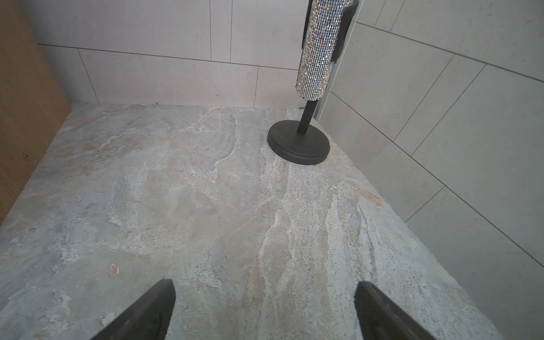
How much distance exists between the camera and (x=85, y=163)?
0.250 metres

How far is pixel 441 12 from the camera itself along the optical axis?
0.808 ft

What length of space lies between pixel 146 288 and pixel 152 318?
4.40 inches

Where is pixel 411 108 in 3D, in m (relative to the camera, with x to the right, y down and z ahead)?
(0.221, -0.097, 0.288)

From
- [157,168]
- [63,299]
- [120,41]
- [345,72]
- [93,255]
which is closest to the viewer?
[63,299]

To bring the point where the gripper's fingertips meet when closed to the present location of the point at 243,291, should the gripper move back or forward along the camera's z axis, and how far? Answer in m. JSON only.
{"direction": "forward", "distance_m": 0.079}

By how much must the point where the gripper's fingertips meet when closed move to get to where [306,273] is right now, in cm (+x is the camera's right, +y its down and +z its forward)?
(4.2, 4.1, 9.9)

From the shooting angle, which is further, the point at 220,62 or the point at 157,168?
the point at 220,62

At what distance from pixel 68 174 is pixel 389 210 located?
422 mm

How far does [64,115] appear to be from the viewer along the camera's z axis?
30.7cm

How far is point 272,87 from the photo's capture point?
432 millimetres

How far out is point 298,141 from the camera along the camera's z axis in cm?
32.9

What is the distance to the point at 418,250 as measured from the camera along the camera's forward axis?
23.1cm

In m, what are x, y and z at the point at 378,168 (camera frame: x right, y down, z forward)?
(0.206, -0.014, 0.347)

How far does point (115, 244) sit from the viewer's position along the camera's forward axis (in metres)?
0.186

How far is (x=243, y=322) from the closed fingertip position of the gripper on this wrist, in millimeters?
90

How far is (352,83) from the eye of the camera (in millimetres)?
388

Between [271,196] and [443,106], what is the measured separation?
0.254 meters

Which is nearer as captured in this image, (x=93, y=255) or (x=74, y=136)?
(x=93, y=255)

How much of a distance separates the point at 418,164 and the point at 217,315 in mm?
322

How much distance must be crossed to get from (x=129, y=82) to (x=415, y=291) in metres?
0.521

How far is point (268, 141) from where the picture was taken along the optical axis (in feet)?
1.109

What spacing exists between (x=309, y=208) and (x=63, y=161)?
327mm

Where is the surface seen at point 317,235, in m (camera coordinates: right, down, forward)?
(0.062, 0.065, 0.227)

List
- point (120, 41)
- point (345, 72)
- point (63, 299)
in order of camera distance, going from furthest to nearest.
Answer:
point (345, 72) → point (120, 41) → point (63, 299)

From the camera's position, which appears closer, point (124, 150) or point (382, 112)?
point (124, 150)

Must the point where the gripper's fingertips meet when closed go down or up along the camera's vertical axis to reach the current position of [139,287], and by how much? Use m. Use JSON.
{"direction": "down", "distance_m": 0.037}
